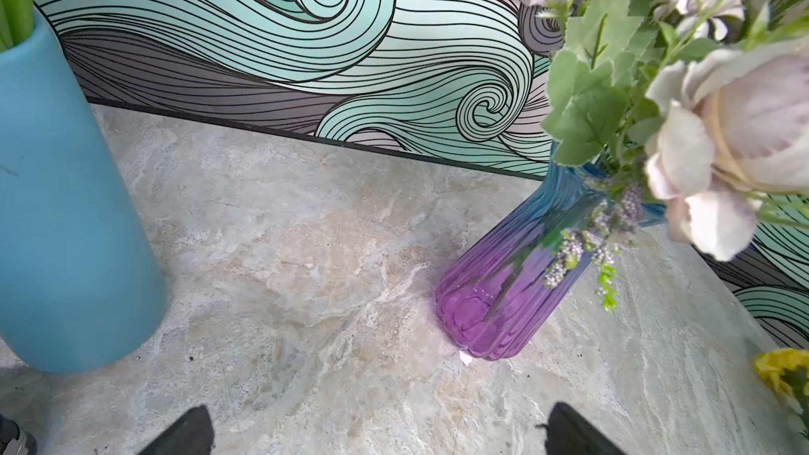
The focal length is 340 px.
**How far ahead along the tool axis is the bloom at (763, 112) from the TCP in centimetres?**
4.2 centimeters.

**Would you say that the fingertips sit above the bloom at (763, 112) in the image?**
No.

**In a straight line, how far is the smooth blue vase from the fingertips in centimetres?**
18.3 centimeters.

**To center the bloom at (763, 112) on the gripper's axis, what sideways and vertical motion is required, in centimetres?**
11.6 centimeters right, 7.1 centimeters up.

